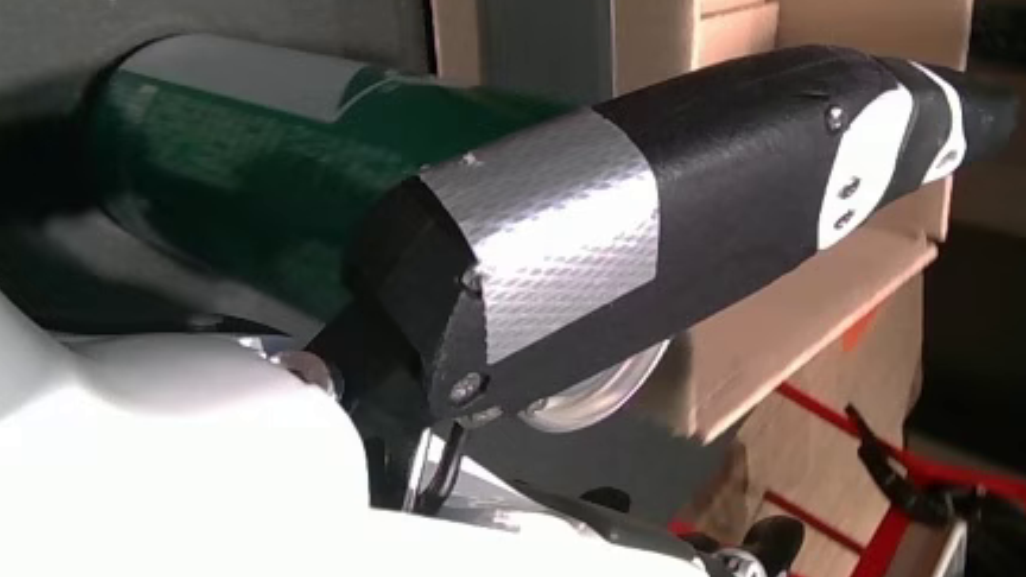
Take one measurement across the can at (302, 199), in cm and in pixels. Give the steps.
Real size: about 4.8 cm
Endpoints: (281, 304), (332, 55)
Apparent size = sqrt((332 - 281)^2 + (304 - 55)^2) = 254 px
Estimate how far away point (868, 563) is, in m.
1.689
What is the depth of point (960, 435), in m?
3.165
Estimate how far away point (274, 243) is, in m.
0.163
